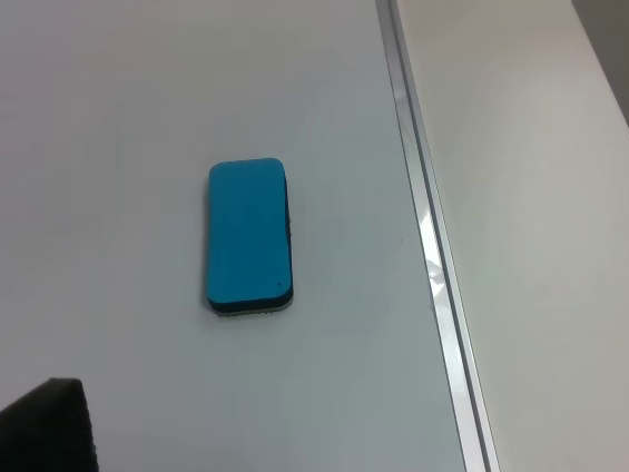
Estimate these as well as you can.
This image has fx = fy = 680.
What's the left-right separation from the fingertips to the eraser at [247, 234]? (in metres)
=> 0.063 metres left.
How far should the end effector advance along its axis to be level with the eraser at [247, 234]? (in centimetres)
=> Roughly 30.4 centimetres.
